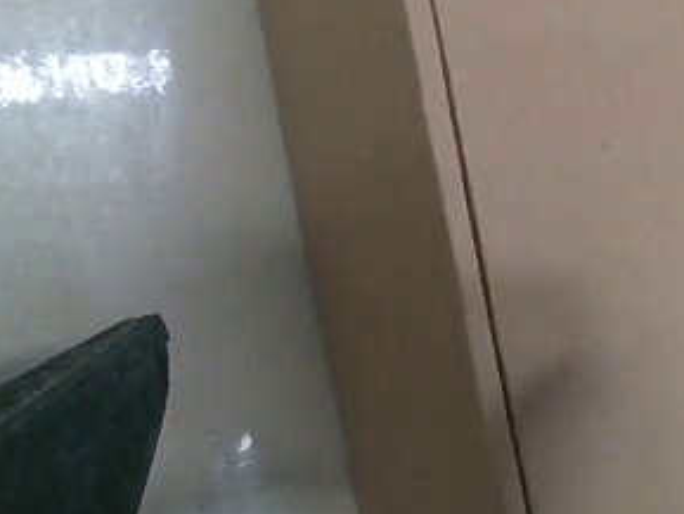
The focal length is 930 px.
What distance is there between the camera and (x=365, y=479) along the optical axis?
8.07 inches

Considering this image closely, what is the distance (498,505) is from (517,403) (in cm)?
1.8

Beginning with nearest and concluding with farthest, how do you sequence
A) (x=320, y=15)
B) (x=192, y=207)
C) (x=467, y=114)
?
(x=467, y=114) → (x=320, y=15) → (x=192, y=207)

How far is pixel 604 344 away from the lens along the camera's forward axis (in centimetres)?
16.5

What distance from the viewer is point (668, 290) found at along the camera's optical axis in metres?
0.17

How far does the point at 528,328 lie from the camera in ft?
0.52

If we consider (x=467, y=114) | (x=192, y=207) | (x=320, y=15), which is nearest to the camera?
(x=467, y=114)

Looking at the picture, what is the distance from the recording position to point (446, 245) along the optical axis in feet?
0.50

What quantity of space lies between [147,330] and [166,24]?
7.3cm

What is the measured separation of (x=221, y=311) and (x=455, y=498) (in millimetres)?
62

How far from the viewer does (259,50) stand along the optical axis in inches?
7.88

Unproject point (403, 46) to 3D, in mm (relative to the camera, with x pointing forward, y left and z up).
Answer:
(150, -10, 35)

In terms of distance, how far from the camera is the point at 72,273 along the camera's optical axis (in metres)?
0.18

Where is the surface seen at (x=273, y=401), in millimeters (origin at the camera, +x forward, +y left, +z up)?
(203, 14, -30)

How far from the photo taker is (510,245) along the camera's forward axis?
15.6 centimetres

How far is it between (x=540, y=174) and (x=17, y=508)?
0.10m

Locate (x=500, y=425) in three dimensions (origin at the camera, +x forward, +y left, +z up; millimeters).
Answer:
(156, -27, -28)

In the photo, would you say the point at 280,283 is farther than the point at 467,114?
Yes

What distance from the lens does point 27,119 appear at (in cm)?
18.1

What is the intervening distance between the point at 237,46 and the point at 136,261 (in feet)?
0.16

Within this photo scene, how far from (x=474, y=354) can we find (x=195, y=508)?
0.244ft

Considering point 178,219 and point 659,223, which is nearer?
point 659,223

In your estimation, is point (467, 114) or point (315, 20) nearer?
point (467, 114)
